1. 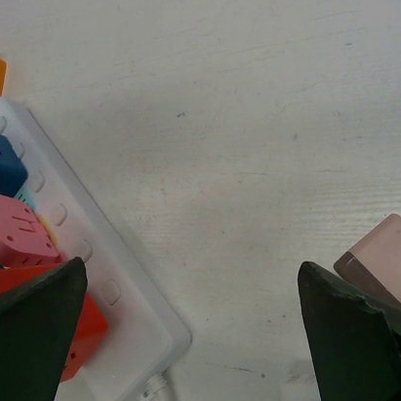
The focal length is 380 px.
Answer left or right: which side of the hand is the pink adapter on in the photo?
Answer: left
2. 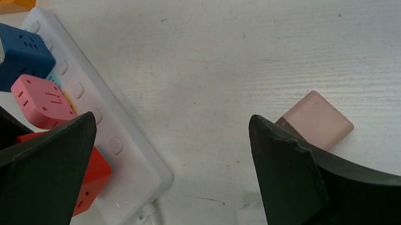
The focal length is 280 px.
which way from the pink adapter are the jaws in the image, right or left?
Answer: right
